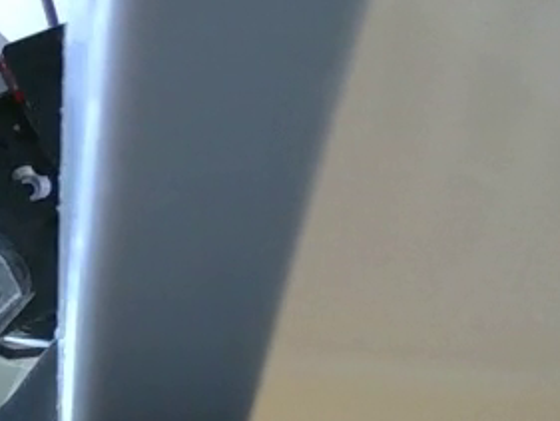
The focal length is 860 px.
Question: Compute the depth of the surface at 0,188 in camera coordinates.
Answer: 12.2 in or so.

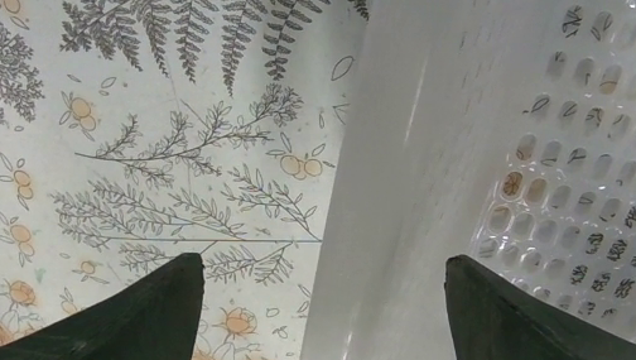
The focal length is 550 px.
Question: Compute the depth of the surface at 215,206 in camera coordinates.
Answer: 10.4 in or so.

